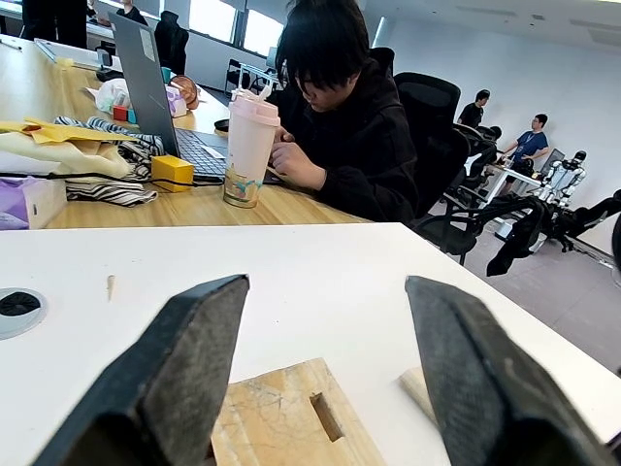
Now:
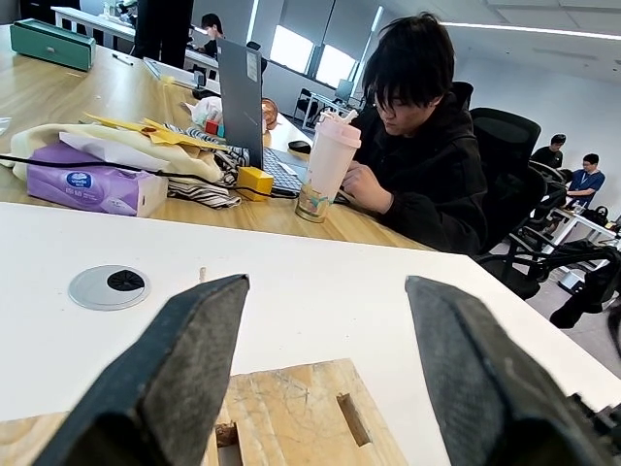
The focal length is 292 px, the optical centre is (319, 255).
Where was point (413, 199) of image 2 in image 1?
[346, 173]
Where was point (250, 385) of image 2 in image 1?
hidden
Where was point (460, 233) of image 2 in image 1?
[393, 203]
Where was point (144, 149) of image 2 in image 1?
[25, 151]
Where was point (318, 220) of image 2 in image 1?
[249, 205]
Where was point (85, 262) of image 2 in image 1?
out of view
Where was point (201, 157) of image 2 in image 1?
[101, 152]
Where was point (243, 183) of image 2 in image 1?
[158, 175]
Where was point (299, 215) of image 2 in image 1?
[227, 201]
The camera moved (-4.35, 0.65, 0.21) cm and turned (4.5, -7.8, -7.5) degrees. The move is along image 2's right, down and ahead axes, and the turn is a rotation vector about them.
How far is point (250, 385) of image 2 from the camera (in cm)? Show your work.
Match in image 1: hidden, so can't triangulate
Estimated depth: about 19.5 cm
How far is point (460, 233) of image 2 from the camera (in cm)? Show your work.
Match in image 1: (393, 203)
Lens distortion: small
Without the rotation = (393, 203) rotated by (-4.5, 7.8, 7.5) degrees = (441, 238)
Disparity in x = 441 - 460 = -19 px
Pixels from centre = 441 - 319 = 122 px
Depth = (focal length * move right - pixels from centre * move ahead) / disparity = (292 * (-4.35) - 122 * 0.21) / (-19) = (-1270.2 - 25.62) / (-19) = -1295.82 / (-19) = 68.2 cm
